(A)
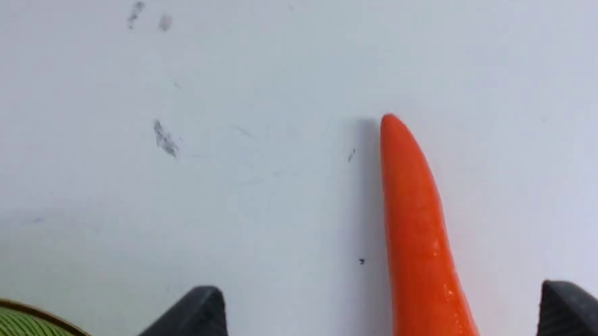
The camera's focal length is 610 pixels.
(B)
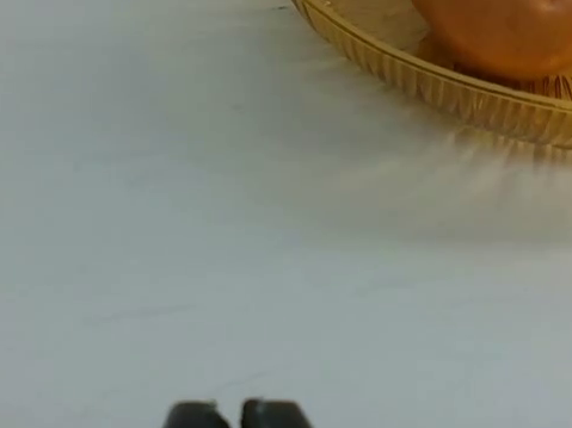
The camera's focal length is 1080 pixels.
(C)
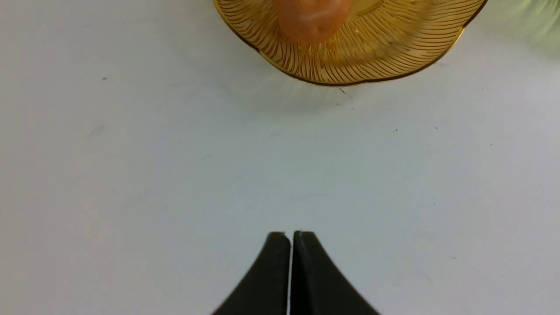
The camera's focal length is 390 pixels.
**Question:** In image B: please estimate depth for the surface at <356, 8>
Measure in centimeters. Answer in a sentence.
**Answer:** It's about 40.8 centimeters away.

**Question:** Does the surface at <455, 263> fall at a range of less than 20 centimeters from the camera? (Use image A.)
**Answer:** No.

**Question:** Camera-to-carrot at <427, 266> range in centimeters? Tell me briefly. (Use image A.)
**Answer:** 25.3 centimeters.

